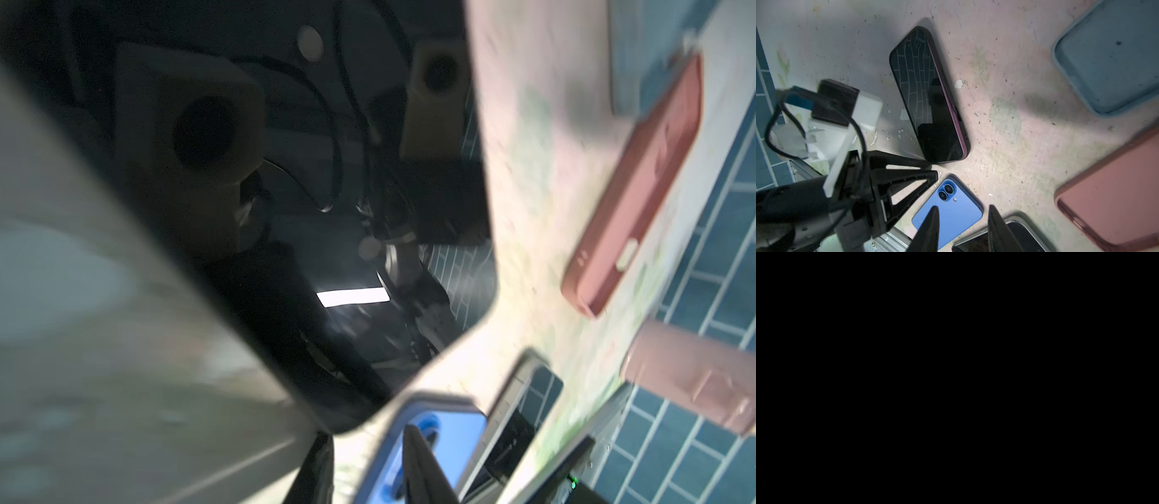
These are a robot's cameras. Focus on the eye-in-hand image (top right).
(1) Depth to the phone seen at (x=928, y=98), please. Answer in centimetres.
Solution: Somewhere near 17.8 centimetres.
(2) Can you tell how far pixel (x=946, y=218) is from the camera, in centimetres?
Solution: Pixel (x=946, y=218) sits about 22.5 centimetres away.
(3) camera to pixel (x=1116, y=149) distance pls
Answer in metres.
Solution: Maybe 0.122 metres.
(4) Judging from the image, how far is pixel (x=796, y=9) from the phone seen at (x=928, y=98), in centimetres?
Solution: Straight line: 31.8 centimetres.
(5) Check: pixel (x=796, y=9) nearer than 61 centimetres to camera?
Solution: yes
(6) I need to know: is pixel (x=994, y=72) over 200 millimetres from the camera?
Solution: no
